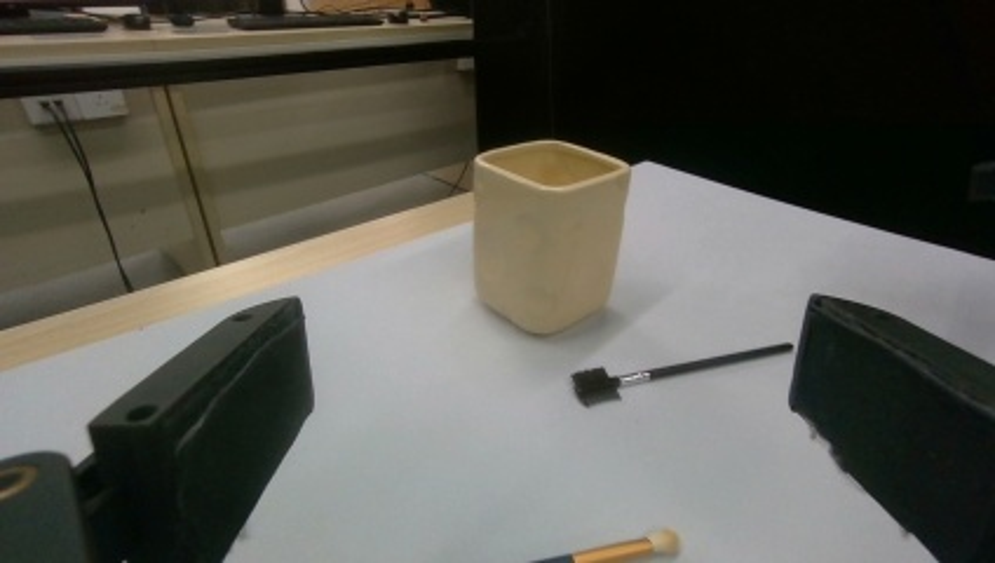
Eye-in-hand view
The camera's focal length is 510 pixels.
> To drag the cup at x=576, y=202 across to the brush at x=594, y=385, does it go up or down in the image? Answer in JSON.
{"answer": "down"}
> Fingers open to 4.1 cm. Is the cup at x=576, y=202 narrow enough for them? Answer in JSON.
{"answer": false}
